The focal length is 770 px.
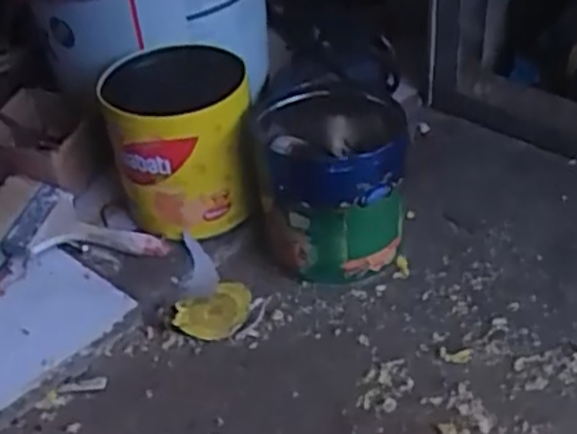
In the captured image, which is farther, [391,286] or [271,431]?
[391,286]

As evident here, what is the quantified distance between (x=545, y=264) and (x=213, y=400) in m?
0.354

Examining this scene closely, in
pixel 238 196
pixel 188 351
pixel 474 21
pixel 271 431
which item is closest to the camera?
pixel 271 431

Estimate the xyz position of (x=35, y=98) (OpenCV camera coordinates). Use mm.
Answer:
(-293, -137, 912)

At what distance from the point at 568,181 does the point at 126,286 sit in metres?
0.493

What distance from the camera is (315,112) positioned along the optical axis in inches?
32.44

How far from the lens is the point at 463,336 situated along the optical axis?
2.335ft

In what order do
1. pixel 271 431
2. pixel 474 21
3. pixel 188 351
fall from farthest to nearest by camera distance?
pixel 474 21 → pixel 188 351 → pixel 271 431

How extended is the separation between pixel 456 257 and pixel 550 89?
0.285 meters

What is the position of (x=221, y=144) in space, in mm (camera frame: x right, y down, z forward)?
(-65, -70, 753)

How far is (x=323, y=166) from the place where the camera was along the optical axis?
694mm

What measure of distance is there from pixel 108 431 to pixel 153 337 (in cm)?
10.3

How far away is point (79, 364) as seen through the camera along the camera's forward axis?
0.718m

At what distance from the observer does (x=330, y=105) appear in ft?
2.642

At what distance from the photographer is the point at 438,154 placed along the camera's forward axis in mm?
902

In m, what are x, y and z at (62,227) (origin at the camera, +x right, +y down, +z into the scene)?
(-0.232, 0.010, 0.814)

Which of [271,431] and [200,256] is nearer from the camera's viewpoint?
[271,431]

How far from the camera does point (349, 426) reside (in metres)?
0.658

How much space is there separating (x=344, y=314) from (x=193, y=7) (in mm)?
340

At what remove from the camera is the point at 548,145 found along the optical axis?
901mm

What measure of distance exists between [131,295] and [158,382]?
0.330 feet

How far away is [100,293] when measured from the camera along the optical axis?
768 millimetres
